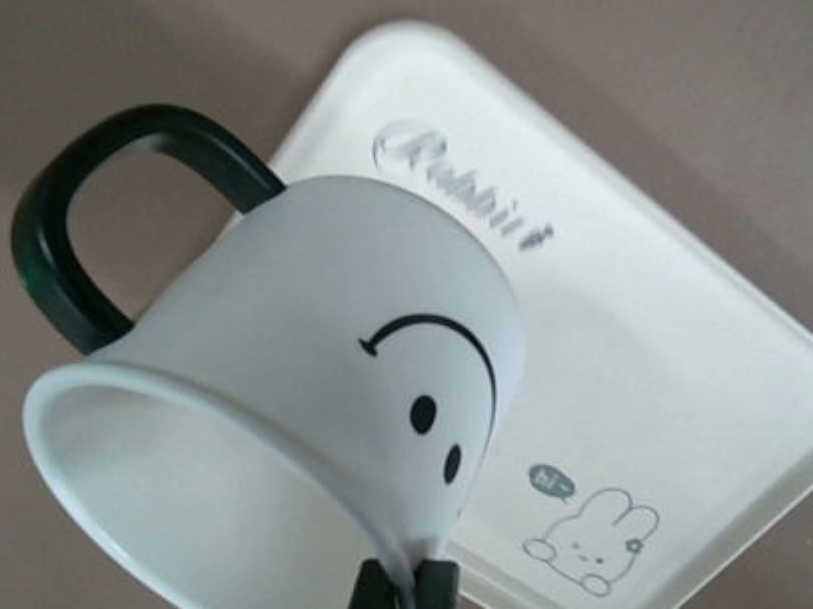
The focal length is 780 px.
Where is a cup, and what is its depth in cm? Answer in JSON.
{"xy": [292, 416], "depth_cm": 13.4}
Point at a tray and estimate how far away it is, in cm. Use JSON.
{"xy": [682, 412], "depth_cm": 38.5}
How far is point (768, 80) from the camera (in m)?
0.323
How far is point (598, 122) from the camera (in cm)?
33.0
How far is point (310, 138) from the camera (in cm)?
32.8
